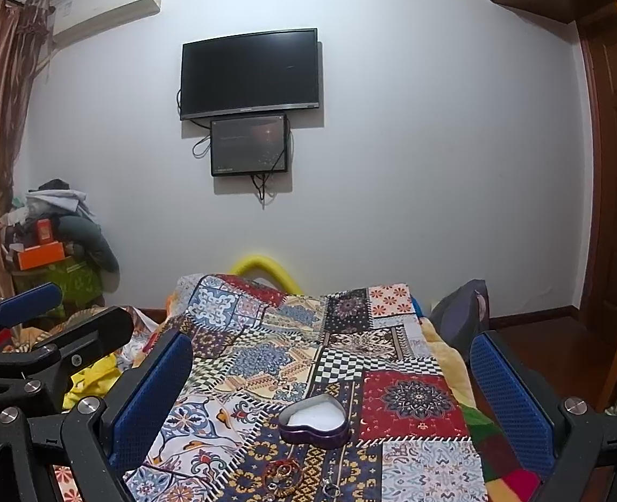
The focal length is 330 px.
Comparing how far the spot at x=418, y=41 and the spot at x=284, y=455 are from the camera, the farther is the spot at x=418, y=41.
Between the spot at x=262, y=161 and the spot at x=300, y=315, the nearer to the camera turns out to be the spot at x=300, y=315.
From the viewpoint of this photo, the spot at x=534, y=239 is 1.7 m away.
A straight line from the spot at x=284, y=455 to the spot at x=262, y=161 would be 1.4 m long.
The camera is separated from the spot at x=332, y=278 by 1.8 m.
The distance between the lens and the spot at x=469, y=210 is 1.7 m.
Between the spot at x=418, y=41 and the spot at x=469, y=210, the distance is 1.0 m.
